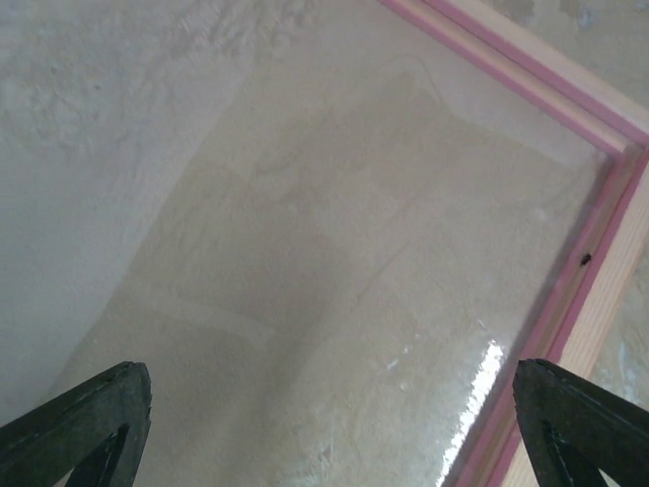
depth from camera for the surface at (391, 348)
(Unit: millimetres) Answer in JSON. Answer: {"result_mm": 179}
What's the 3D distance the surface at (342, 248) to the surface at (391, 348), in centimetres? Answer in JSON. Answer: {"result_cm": 5.2}
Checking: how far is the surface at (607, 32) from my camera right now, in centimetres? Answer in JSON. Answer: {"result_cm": 25.5}
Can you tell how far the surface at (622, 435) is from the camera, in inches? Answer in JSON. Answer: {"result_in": 2.4}
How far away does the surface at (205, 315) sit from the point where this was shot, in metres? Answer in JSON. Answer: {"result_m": 0.173}
